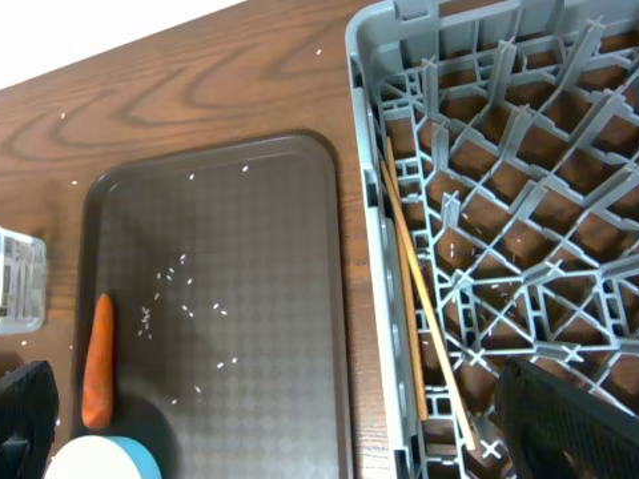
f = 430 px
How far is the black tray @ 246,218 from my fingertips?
35.5 centimeters
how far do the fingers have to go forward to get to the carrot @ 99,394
26.0 centimeters
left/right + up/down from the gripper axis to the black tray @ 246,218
3.3 centimeters left / 9.7 centimeters down
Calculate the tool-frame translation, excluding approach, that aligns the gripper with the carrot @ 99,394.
18.3 centimeters left / 25.8 centimeters down
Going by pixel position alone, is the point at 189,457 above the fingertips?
no
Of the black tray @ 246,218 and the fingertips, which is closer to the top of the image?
the black tray @ 246,218
